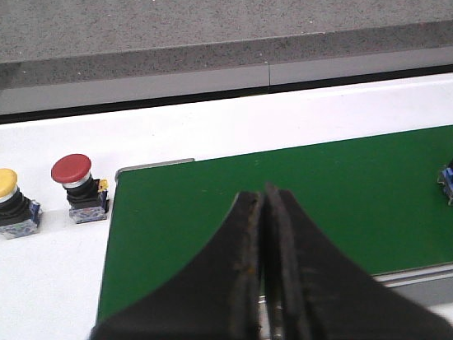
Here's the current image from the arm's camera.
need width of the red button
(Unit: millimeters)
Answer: 37mm.
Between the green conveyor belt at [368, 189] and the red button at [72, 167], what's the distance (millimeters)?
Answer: 291mm.
